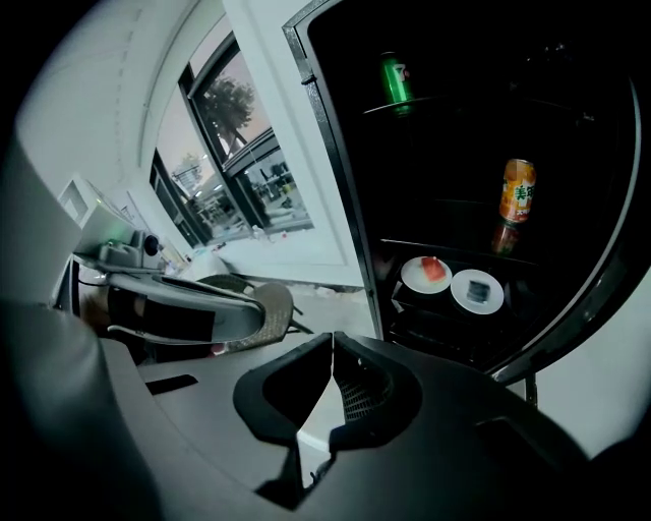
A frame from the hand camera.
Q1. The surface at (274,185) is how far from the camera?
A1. The camera is 44.1 in from the surface at (274,185).

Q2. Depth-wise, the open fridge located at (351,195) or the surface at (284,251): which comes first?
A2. That's the open fridge located at (351,195).

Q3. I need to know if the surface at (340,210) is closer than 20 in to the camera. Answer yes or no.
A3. No.

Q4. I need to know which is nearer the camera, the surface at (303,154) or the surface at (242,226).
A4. The surface at (303,154) is closer to the camera.

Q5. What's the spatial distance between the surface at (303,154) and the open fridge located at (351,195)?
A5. Straight line: 18.5 in.

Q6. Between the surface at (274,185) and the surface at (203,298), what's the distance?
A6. Close to 50.4 in.

